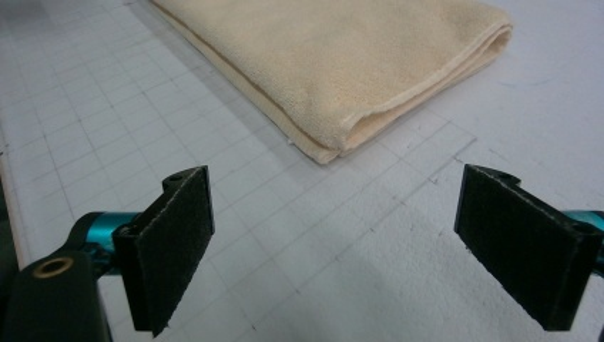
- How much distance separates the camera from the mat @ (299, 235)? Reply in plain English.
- The mat @ (299, 235) sits 0.157 m from the camera.
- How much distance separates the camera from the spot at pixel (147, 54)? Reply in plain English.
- The spot at pixel (147, 54) sits 0.274 m from the camera.
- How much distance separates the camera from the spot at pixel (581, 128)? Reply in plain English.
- The spot at pixel (581, 128) sits 0.190 m from the camera.
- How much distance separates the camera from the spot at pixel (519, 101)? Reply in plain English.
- The spot at pixel (519, 101) sits 0.211 m from the camera.
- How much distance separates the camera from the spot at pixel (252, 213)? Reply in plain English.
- The spot at pixel (252, 213) sits 0.167 m from the camera.
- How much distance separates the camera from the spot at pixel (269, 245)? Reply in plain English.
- The spot at pixel (269, 245) sits 0.155 m from the camera.
